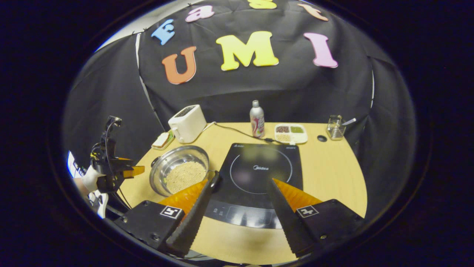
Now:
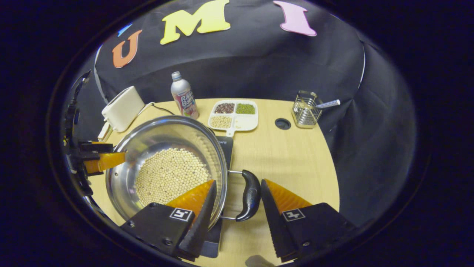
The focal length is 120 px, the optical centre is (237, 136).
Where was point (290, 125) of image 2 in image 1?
[327, 139]
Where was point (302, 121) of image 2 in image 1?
[334, 135]
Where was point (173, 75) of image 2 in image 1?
[254, 102]
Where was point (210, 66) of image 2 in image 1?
[267, 97]
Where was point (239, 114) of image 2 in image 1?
[294, 133]
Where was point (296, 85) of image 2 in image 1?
[326, 109]
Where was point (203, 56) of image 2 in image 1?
[262, 89]
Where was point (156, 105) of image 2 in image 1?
[220, 125]
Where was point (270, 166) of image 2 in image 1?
[319, 161]
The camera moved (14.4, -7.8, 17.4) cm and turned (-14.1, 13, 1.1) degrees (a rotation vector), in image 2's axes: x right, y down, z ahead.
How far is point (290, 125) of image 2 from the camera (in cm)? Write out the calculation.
Match in image 1: (327, 139)
Lens distortion: too large to triangulate
Depth ≈ 35.2 cm
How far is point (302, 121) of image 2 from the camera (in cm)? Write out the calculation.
Match in image 1: (334, 135)
Lens distortion: too large to triangulate
Depth ≈ 31.9 cm
